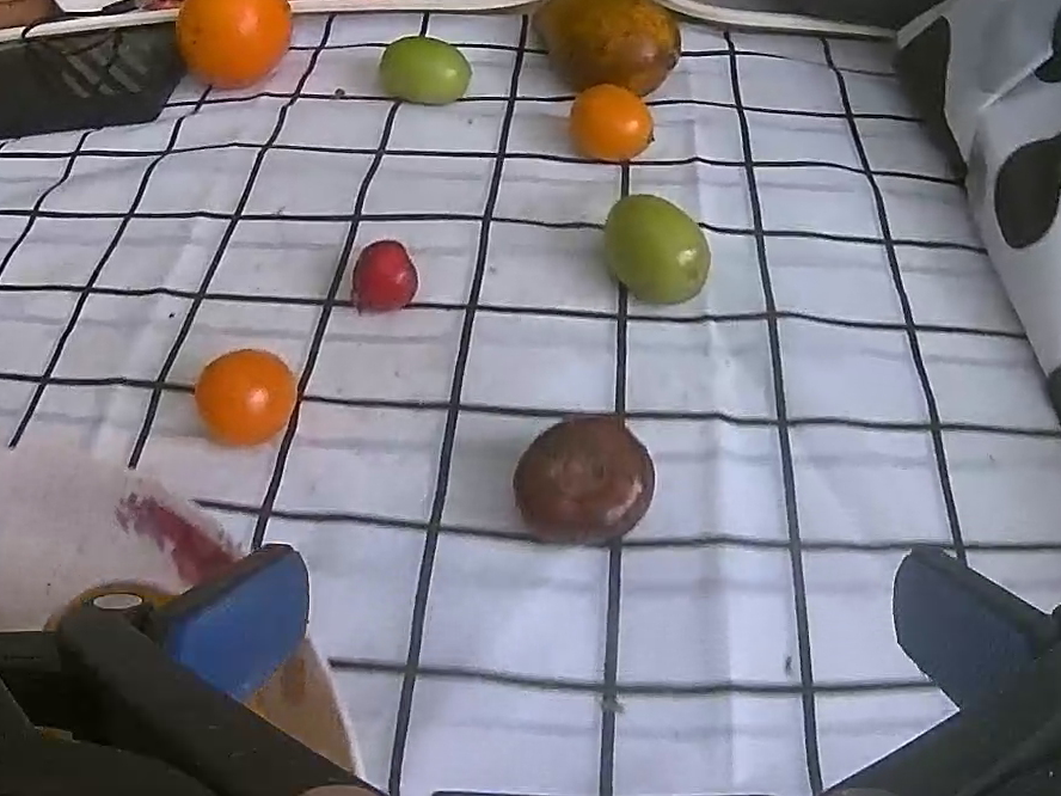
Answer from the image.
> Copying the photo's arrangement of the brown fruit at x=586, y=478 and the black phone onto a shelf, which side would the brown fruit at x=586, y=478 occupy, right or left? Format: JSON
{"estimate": "right"}
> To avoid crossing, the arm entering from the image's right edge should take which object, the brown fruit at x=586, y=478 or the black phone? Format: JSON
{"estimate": "the brown fruit"}
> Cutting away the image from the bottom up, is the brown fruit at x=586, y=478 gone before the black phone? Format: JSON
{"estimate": "yes"}
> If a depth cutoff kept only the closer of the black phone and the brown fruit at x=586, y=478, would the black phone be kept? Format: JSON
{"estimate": "no"}
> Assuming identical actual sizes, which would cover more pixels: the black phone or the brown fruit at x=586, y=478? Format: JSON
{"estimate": "the brown fruit"}
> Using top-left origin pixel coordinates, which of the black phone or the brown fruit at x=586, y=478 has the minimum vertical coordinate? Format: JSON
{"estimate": "the black phone"}
